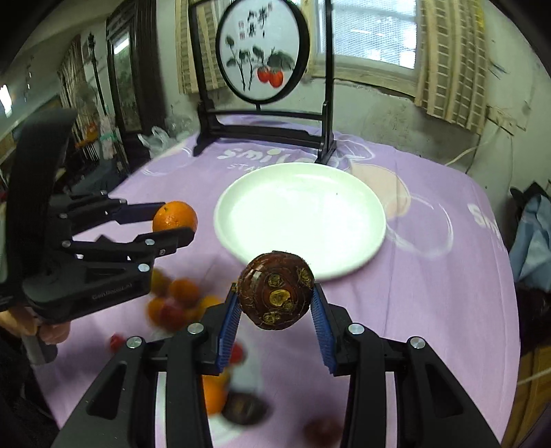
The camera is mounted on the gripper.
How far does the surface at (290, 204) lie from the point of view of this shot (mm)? It's roughly 353 millimeters from the lens.
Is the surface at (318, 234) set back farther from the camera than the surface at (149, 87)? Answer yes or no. No
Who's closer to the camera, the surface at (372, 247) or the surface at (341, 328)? The surface at (341, 328) is closest.
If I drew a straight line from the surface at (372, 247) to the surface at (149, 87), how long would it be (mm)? I get 1678 millimeters.
